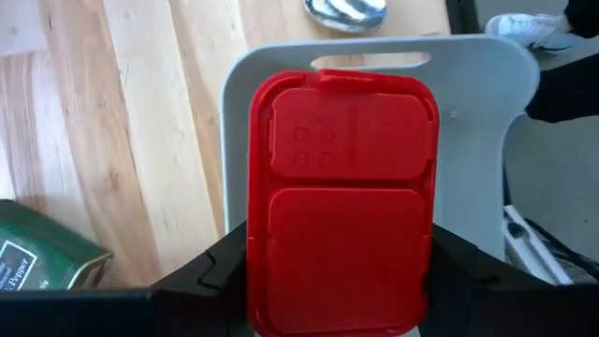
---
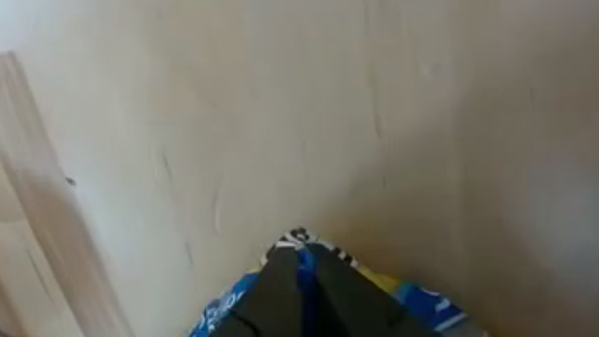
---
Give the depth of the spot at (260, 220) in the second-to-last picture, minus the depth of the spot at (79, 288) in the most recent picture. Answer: -3.8 in.
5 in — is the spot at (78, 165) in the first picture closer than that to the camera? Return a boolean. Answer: False
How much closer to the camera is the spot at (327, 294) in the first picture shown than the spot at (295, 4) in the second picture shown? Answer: 1.7 in.
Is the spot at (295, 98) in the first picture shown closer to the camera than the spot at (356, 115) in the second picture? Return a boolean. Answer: True
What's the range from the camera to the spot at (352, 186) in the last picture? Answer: 5.2 in.
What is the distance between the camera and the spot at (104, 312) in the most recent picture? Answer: 6.7 in.
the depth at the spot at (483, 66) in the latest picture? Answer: 4.5 in.
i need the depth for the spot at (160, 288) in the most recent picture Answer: 6.3 in.
